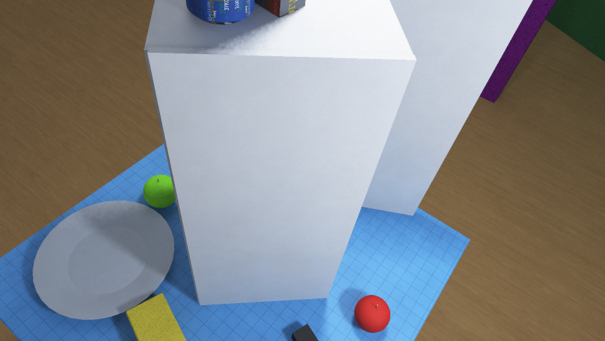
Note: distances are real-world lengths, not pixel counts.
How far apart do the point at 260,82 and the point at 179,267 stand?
1.781 feet

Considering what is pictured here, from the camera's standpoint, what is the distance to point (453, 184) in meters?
2.06

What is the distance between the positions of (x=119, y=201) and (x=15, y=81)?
1.80 metres

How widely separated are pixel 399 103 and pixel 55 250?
71.3 centimetres

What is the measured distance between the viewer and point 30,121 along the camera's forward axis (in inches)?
79.95

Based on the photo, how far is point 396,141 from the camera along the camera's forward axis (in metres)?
0.79

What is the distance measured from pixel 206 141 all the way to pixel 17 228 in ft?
5.31

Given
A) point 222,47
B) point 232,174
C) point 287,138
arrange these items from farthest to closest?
point 232,174
point 287,138
point 222,47

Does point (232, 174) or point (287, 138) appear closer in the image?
point (287, 138)

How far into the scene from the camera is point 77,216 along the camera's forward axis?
0.85 metres

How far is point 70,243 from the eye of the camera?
82.0 cm

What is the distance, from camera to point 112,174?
188.6 centimetres

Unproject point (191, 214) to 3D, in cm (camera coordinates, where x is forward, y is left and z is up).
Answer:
(54.9, 14.5, -5.8)

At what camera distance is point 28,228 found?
167.7 centimetres

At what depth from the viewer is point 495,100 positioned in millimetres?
2503

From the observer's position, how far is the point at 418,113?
0.73m

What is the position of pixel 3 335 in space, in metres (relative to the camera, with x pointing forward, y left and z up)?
(1.420, 1.005, -0.555)

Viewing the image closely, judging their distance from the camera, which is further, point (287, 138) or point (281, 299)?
point (281, 299)

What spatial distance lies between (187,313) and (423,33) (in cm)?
61.7

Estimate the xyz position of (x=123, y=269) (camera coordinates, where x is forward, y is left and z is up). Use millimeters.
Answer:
(802, 339, -188)

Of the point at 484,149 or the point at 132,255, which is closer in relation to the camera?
the point at 132,255

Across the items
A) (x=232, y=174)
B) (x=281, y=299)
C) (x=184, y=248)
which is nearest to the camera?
(x=232, y=174)

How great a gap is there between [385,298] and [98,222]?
0.59 m
